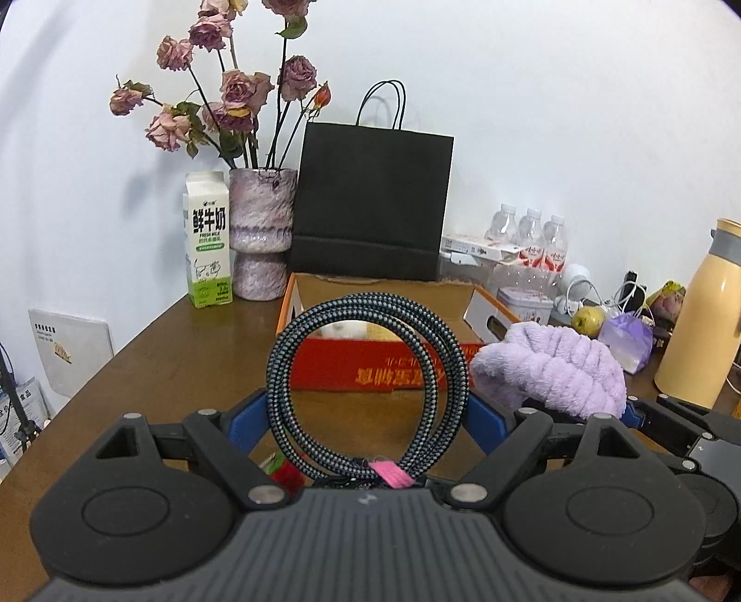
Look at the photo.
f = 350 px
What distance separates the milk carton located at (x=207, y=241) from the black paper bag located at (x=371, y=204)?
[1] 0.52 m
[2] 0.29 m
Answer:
[2]
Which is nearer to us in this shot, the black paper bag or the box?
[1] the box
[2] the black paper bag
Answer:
[1]
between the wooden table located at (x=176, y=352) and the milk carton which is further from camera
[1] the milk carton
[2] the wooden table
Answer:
[1]
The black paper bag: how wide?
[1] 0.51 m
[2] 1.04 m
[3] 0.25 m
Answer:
[3]
